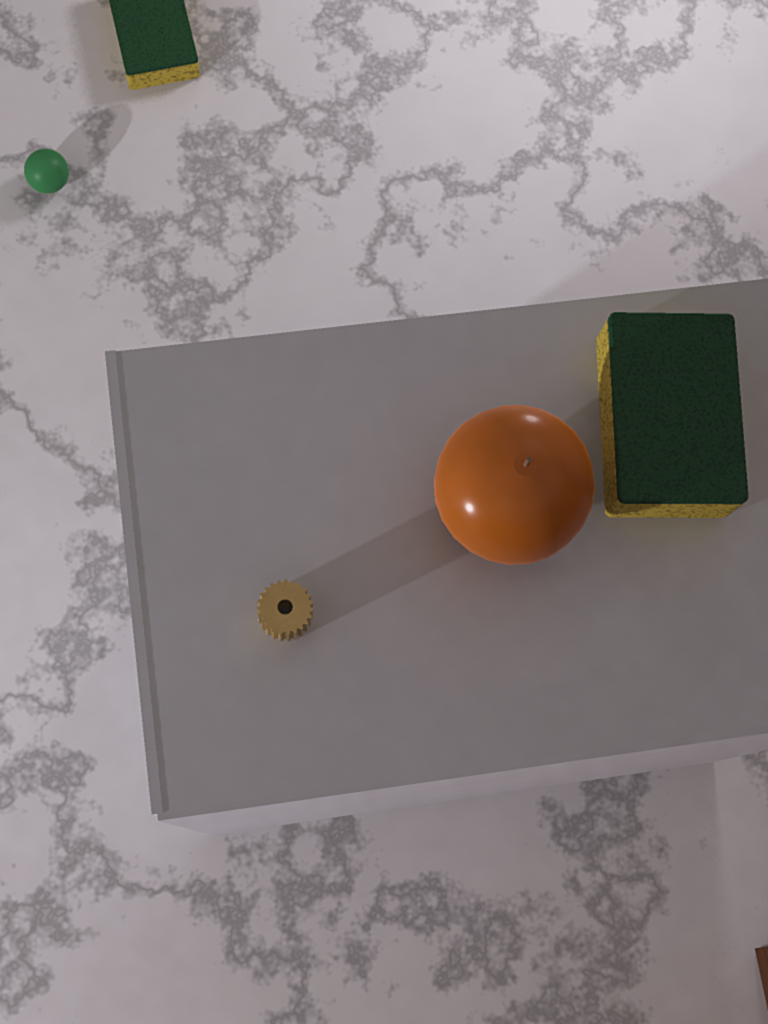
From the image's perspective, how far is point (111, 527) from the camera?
118.7 cm

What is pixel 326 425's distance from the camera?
0.750m

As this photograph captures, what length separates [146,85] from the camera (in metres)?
1.286

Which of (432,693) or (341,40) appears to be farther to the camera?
(341,40)

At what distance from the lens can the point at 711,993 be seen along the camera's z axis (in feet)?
3.682

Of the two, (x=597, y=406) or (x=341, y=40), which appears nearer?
(x=597, y=406)

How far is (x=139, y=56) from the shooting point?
1264mm

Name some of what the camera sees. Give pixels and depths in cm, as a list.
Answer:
- ball (46, 171): 122.4 cm

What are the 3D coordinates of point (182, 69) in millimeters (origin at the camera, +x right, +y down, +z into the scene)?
(-187, -411, 1275)

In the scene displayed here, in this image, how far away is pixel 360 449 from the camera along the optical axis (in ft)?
2.452

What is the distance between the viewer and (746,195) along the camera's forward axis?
1302mm

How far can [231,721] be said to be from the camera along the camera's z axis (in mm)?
707

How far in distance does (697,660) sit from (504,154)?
70.6 centimetres

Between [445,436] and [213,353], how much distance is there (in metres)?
0.136

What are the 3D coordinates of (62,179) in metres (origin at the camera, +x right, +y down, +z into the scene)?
(-0.290, -0.300, 1.236)

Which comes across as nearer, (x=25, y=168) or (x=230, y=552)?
(x=230, y=552)

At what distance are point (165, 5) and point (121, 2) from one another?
1.60 inches

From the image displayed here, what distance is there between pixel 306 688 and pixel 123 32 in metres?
0.797
